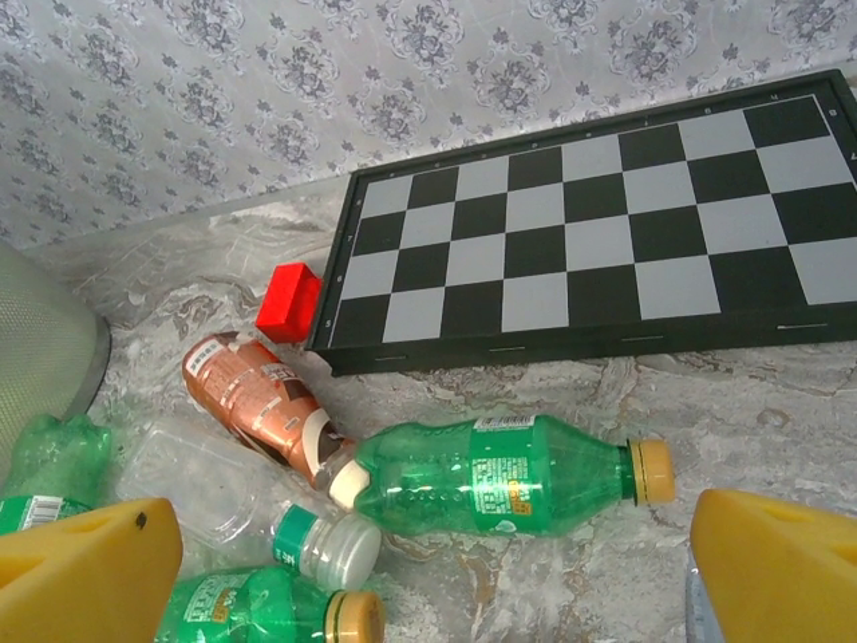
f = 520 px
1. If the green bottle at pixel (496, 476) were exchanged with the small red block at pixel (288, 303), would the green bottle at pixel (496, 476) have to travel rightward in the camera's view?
no
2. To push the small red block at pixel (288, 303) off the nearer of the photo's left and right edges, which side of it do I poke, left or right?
right
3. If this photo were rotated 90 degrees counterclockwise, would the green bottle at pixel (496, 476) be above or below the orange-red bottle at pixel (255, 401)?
above
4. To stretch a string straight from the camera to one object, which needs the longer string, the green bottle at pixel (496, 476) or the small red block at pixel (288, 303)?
the small red block
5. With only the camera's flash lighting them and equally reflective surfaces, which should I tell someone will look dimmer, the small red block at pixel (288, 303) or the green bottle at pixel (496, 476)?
the small red block
